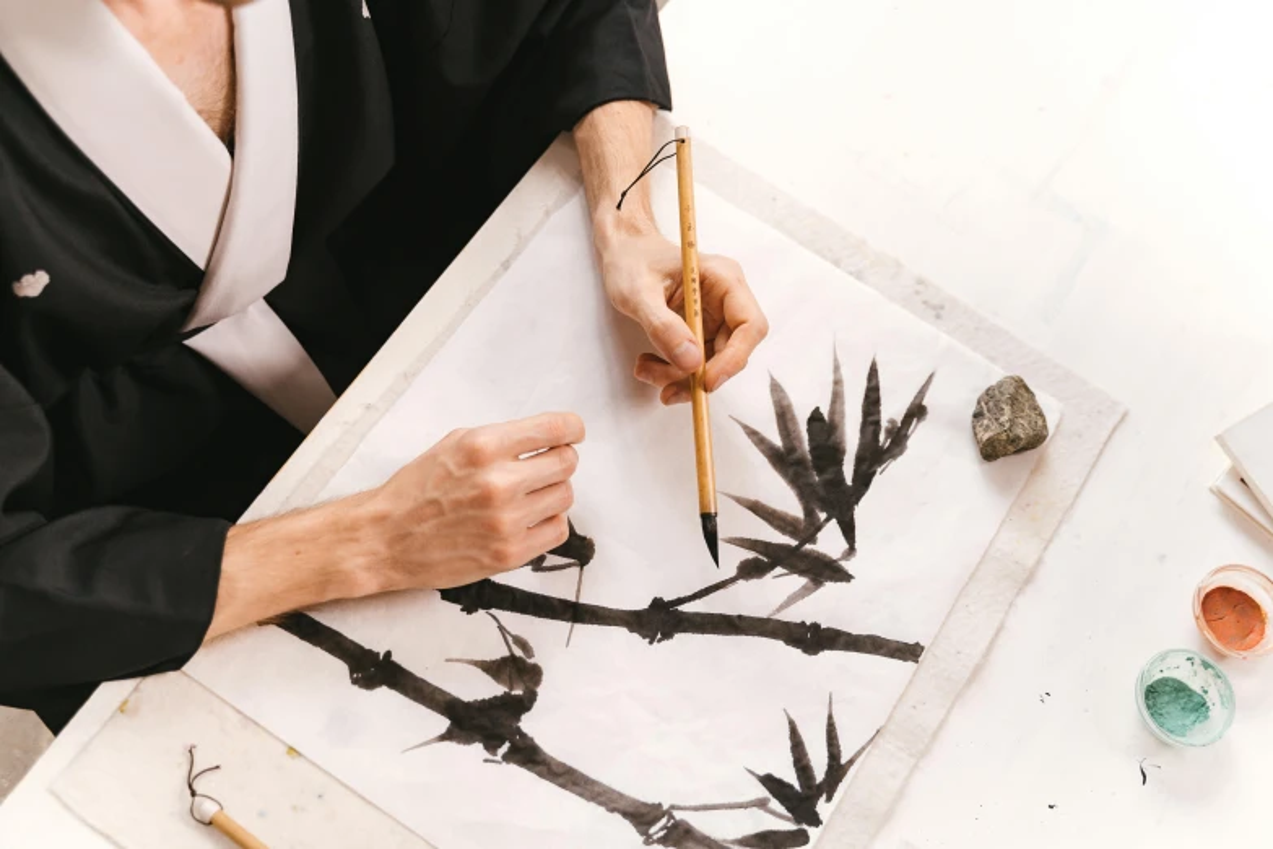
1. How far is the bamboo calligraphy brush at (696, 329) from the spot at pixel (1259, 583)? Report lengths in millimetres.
~352 mm.
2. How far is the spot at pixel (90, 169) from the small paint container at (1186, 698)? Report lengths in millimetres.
~662 mm.
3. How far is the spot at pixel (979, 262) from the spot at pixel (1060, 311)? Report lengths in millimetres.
~58 mm.
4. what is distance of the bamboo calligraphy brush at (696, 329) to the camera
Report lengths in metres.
~0.895 m.
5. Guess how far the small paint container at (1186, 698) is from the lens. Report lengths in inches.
~34.7 in.
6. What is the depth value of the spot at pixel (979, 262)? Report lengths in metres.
~0.975 m.
